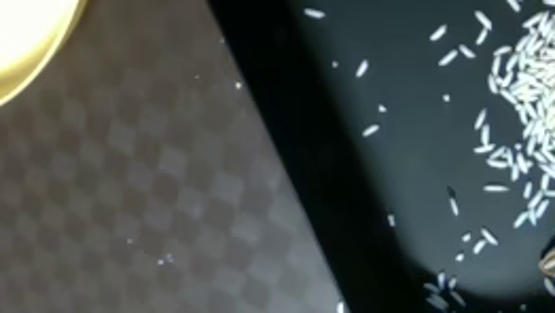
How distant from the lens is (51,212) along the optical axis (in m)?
0.305

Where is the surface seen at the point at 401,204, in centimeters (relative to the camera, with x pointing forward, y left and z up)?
(24.6, -4.3, -1.7)

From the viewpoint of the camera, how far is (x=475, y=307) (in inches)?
9.69

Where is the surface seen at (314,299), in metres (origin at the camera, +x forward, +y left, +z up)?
(0.267, -0.014, -0.055)

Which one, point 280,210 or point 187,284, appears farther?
point 187,284

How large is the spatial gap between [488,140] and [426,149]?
0.020 meters

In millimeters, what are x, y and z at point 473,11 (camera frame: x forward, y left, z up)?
(220, -62, 46)

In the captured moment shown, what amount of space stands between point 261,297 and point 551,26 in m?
0.146

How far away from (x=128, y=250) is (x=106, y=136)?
0.051 meters

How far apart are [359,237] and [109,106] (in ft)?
0.377

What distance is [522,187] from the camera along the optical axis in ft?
0.748

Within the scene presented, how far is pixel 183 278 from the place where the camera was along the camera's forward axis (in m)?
0.287

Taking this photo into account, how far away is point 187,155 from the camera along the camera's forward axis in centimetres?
27.1

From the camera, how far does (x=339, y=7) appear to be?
0.235m

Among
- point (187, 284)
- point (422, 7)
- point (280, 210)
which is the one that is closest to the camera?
point (422, 7)

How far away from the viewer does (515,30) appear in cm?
21.6

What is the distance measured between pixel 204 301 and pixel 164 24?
115 millimetres

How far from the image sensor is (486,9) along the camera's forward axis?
8.59 inches

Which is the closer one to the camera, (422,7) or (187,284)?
(422,7)

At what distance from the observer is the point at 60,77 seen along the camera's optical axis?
11.20 inches

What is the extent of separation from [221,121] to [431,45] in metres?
0.083

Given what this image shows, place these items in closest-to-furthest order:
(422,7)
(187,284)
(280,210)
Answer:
1. (422,7)
2. (280,210)
3. (187,284)
